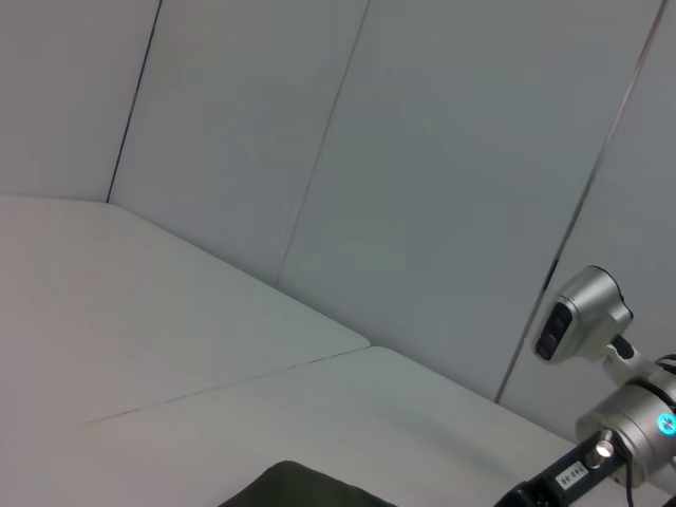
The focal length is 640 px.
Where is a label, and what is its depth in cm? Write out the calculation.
Position in the image: (576, 470)
Endpoints: (559, 484), (584, 466)
Span in pixels = √((584 - 559)² + (484 - 466)²) = 31 px
Physical span ≈ 2.3 cm
Depth = focal length × physical span / span in pixels = 640 × 2.3 / 31 = 47.5 cm
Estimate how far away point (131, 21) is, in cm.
106.8
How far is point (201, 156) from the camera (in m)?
1.078
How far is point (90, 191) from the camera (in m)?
1.122
